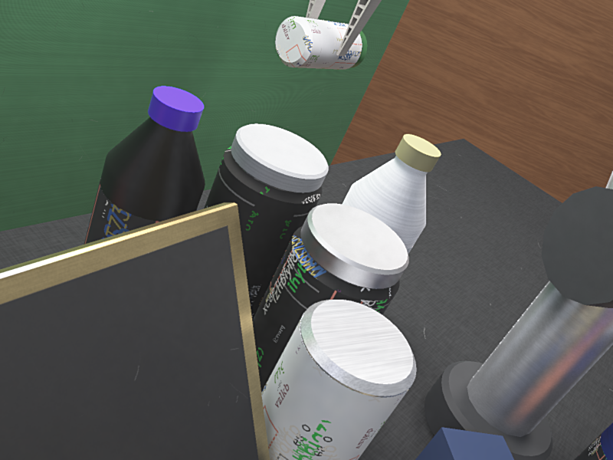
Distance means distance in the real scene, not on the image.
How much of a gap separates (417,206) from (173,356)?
23.7 cm

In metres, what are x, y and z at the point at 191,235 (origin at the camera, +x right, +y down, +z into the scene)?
(-0.049, 0.002, 0.250)

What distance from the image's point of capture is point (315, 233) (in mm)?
337

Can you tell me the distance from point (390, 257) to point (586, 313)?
0.439 ft

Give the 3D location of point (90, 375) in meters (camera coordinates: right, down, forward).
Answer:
(-0.078, 0.052, 0.210)

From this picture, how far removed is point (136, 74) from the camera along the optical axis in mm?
763

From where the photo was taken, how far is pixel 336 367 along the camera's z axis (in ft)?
0.911

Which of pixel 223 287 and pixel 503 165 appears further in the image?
pixel 503 165

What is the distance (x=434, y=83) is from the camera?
278.8cm

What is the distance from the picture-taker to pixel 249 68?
0.923m

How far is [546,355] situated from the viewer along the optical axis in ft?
1.277

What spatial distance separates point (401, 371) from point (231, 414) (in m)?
0.086

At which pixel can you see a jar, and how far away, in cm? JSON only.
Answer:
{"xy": [316, 44], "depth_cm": 74.7}

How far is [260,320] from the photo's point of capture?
37.7 centimetres

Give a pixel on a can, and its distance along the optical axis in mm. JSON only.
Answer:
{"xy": [336, 382], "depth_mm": 277}

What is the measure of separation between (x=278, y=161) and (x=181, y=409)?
186mm

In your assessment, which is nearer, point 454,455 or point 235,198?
point 454,455

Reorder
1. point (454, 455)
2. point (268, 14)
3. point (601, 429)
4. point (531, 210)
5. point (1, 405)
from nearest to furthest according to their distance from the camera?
point (1, 405) < point (454, 455) < point (601, 429) < point (268, 14) < point (531, 210)

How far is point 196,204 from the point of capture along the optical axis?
370 mm
